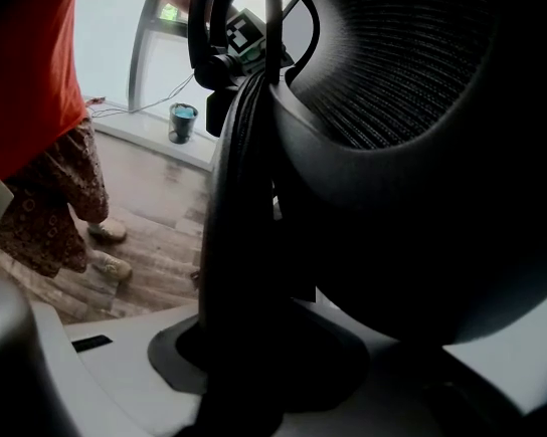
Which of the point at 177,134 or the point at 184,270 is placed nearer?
the point at 184,270

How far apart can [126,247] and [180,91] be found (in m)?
1.251

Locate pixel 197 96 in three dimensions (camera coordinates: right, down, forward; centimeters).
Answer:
(-61.4, -101.7, 96.5)

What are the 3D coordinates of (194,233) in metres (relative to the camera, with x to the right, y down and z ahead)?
(-0.524, 0.102, 0.929)

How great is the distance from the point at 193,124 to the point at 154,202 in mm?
696

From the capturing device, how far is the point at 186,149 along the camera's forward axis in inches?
42.95

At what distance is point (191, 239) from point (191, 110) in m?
1.030

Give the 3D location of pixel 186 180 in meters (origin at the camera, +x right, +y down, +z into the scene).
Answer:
(-0.684, -0.304, 1.068)

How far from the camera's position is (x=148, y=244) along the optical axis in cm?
72.1

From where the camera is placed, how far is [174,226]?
86.7cm

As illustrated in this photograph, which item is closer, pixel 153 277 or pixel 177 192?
pixel 153 277

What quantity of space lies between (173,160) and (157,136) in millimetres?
259

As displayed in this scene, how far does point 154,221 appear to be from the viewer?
0.799 meters

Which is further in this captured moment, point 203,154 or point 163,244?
point 203,154

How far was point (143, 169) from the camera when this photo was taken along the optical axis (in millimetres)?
884

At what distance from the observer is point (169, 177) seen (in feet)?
3.249

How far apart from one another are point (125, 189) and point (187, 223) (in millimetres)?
514

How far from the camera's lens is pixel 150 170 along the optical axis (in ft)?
3.005

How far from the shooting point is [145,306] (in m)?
0.567

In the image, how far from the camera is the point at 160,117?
3.380 ft

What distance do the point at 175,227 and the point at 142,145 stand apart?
81.5cm
